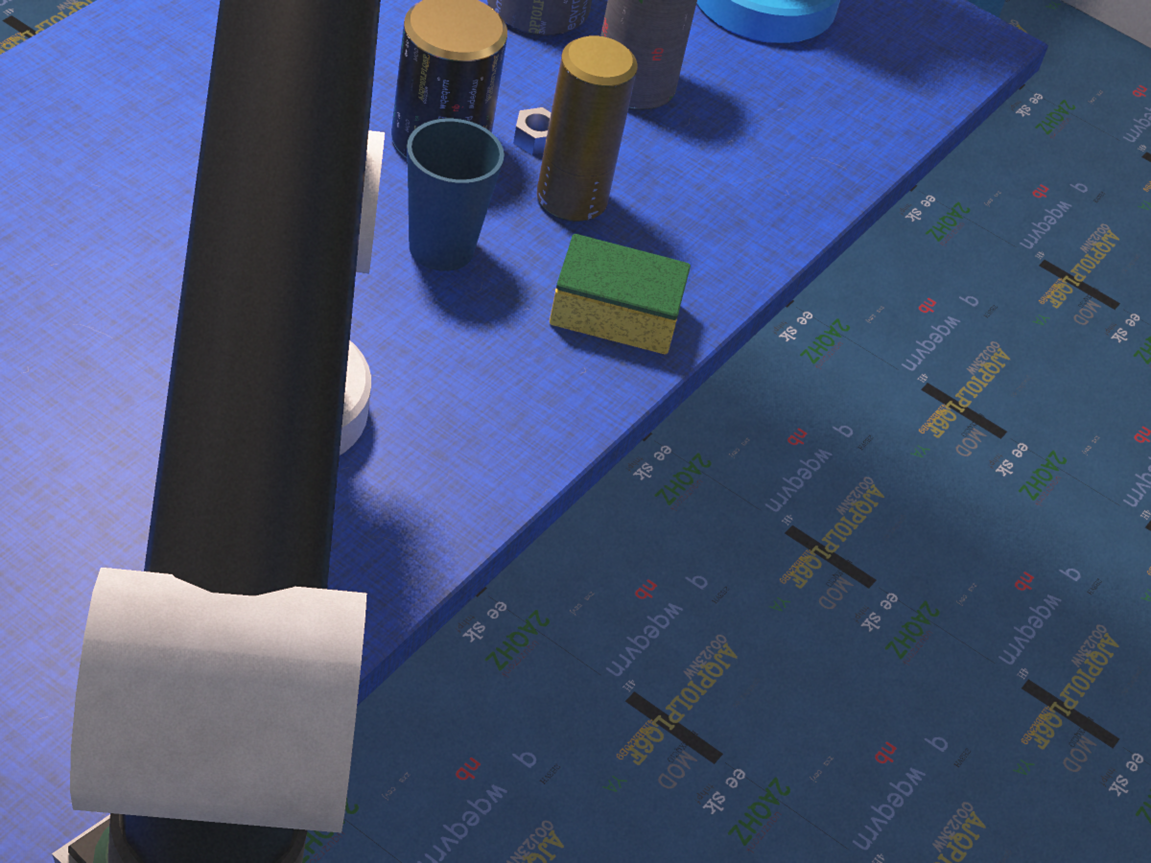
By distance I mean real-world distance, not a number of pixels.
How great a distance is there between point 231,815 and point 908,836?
1.709 metres

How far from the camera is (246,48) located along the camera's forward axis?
2.702ft

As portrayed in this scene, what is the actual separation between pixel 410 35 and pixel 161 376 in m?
0.306

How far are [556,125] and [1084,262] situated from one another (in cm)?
168.0

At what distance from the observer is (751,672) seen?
8.016 ft

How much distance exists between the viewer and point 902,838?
91.47 inches

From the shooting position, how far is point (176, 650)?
0.696 m

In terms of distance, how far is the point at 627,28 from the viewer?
160.2cm

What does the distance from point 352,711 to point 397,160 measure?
3.040 ft

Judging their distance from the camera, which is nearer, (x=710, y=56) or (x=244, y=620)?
(x=244, y=620)

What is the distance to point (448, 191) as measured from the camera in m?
1.438

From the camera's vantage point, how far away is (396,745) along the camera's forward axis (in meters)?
2.304

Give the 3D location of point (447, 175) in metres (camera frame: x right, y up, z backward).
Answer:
(-0.090, 0.180, -1.503)

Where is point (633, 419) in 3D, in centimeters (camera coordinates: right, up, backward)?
(3.9, 0.8, -143.7)

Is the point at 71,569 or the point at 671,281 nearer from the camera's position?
the point at 71,569

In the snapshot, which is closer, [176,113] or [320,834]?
[176,113]

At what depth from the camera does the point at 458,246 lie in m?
1.486
